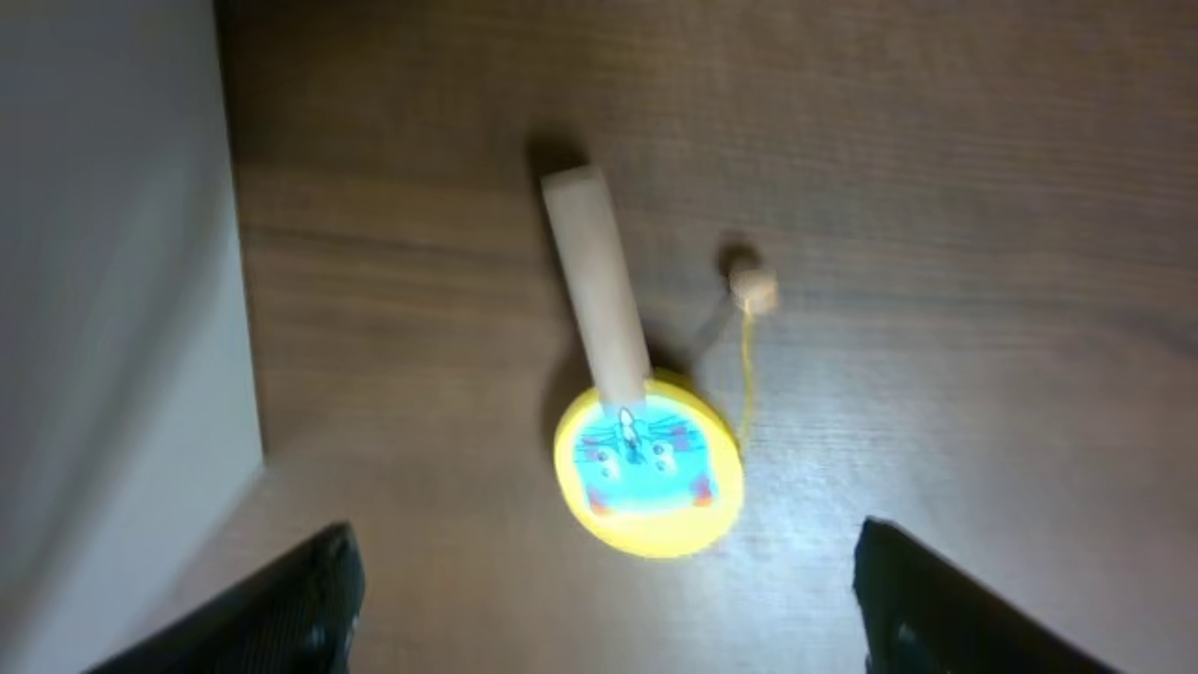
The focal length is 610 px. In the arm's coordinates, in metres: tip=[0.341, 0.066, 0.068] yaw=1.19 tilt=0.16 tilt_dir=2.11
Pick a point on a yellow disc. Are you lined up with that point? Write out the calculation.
Yellow disc: pixel (646, 457)
Spot straight below the gripper: (567, 378)
Offset right in the picture ≈ 0.019 m
Offset up in the picture ≈ -0.016 m
Picture right, in the arm's axes = (cos(yaw), sin(yaw)) = (cos(1.19), sin(1.19)) = (0.372, 0.928)
Picture up, in the arm's axes = (-sin(yaw), cos(yaw)) = (-0.928, 0.372)
Move = offset right × picture right + offset up × picture up = 0.019 × (0.372, 0.928) + (-0.016) × (-0.928, 0.372) = (0.022, 0.012) m
Goal = tip + move = (0.341, 0.066) + (0.022, 0.012) = (0.363, 0.078) m
Distance to move = √(0.022² + 0.012²) = 0.025 m
Lined up (within 0.02 m)? 0.025 ≥ 0.02, so no
